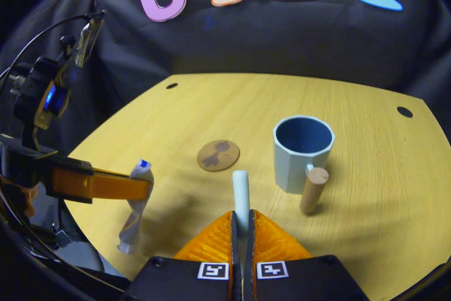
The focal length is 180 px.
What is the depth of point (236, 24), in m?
0.50
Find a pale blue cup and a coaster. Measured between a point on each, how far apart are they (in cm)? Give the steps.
Pale blue cup: at (301, 157), depth ≈ 16.4 cm
Coaster: at (218, 154), depth ≈ 30.6 cm
Gap in the image plane ≈ 10.1 cm
Depth gap = 30.6 − 16.4 = 14.2 cm
Total distance = √(gap in the image plane² + depth gap²) = √(10.1² + 14.2²) = 17.4 cm
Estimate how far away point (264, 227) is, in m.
0.11
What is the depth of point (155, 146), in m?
0.36
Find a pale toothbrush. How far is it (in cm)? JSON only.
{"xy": [240, 192], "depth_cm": 13.4}
